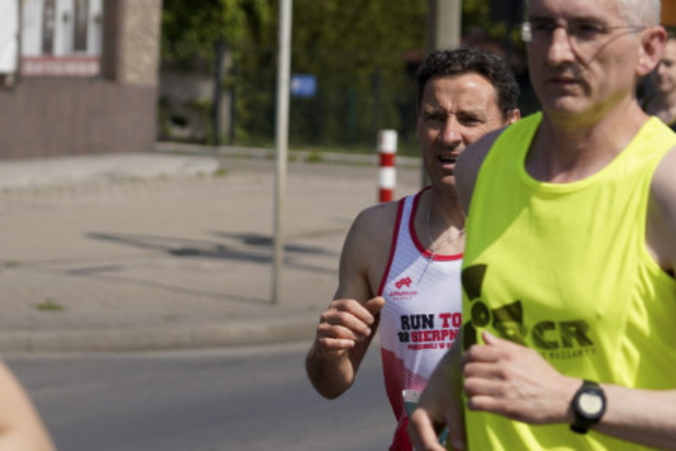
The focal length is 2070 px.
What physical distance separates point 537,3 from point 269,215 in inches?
759

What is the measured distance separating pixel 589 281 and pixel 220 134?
3511 centimetres

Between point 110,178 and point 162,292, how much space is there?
11.7 m

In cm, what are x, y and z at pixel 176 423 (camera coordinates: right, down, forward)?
(-83, 101, 1059)

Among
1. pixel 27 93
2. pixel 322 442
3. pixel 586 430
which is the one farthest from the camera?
pixel 27 93

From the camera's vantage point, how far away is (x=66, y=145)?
28.2 meters

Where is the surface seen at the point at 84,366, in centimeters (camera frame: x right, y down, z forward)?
(-152, 85, 1249)

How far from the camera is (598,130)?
3.40 m

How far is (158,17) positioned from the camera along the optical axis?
29.8 m

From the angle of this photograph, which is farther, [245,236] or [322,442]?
[245,236]

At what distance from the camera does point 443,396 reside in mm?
3509

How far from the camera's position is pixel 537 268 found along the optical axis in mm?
3370

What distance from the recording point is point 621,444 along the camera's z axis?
3.36 metres

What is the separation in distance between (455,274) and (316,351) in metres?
0.34

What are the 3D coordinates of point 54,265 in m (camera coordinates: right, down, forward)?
(-2.33, 0.33, 17.11)

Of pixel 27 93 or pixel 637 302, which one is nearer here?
pixel 637 302

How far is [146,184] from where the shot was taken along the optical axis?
26.8 meters

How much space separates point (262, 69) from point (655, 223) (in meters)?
37.0

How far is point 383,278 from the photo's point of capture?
4494 millimetres

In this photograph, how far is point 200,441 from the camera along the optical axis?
10078 millimetres

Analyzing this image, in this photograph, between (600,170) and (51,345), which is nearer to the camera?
(600,170)

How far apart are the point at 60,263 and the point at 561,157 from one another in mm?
14085

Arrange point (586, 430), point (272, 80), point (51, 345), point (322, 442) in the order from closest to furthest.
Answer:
1. point (586, 430)
2. point (322, 442)
3. point (51, 345)
4. point (272, 80)
